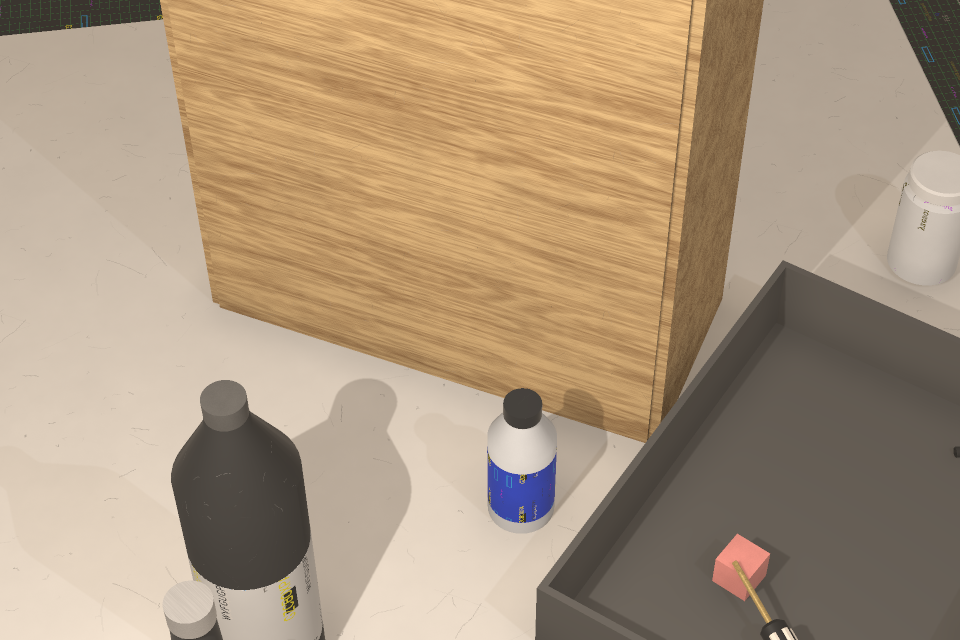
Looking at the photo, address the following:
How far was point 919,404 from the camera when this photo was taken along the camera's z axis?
1.54m

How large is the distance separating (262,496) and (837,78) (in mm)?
896

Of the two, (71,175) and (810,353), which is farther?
(71,175)

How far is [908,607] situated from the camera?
4.612 feet

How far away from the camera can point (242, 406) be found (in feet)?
3.77

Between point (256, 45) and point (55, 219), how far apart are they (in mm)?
427

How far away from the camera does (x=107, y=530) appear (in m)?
1.46

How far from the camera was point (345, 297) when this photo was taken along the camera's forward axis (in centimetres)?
154.0

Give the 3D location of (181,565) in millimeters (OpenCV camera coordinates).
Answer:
(-239, 197, 1440)

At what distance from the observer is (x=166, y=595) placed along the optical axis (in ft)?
3.50

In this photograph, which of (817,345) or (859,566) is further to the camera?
(817,345)

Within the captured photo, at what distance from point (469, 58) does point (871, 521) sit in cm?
51.0

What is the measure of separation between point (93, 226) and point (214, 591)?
55.2 cm

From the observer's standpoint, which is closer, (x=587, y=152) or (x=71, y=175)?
(x=587, y=152)

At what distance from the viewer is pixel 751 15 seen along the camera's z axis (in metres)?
1.34

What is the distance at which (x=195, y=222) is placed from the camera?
1.70 m

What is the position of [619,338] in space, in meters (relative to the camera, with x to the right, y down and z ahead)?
(0.111, 0.015, 1.436)
